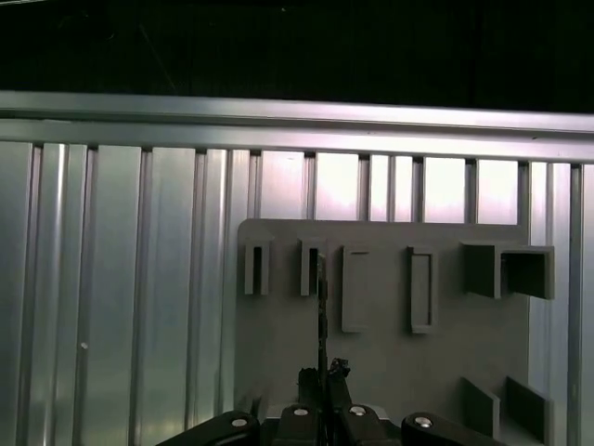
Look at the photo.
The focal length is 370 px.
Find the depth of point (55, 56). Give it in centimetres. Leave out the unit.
103.6
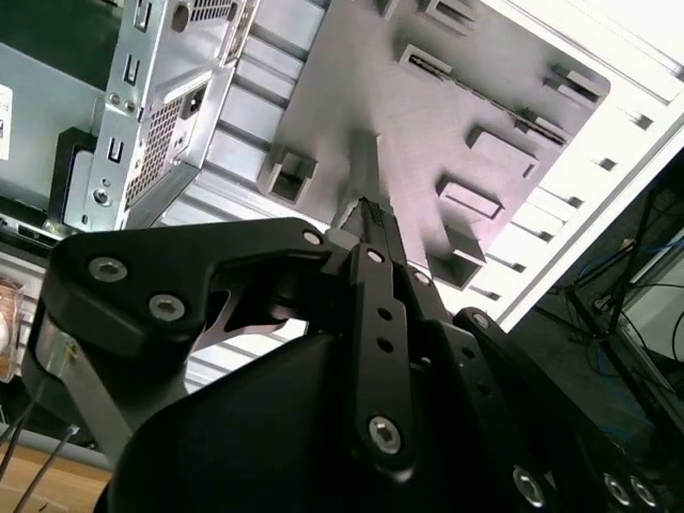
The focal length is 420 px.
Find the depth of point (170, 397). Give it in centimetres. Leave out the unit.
7.2
